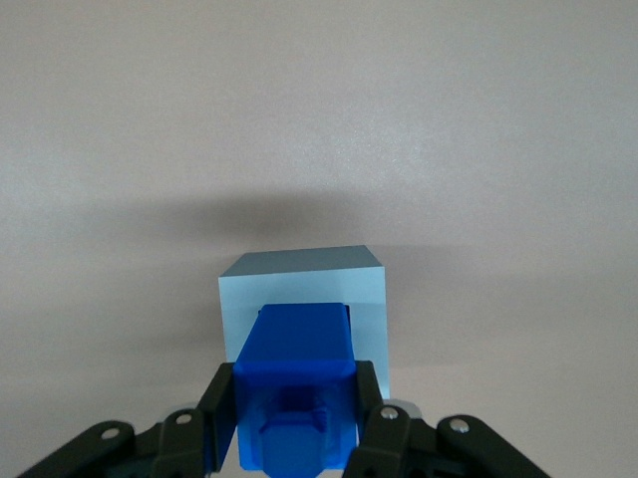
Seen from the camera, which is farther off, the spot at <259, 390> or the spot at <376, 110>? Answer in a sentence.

The spot at <376, 110> is further away.

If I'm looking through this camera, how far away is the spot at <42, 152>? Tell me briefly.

Looks like 273 mm.

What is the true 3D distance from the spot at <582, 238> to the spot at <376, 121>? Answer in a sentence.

I'd say 180 mm.

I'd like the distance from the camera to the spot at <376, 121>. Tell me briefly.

About 275 mm from the camera.

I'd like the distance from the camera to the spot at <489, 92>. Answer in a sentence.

It's roughly 274 mm from the lens.

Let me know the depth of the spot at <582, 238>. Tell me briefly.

Depth: 289 mm.

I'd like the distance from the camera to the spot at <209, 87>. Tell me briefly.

Estimated at 270 mm.

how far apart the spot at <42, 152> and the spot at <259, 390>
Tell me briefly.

About 252 mm apart.

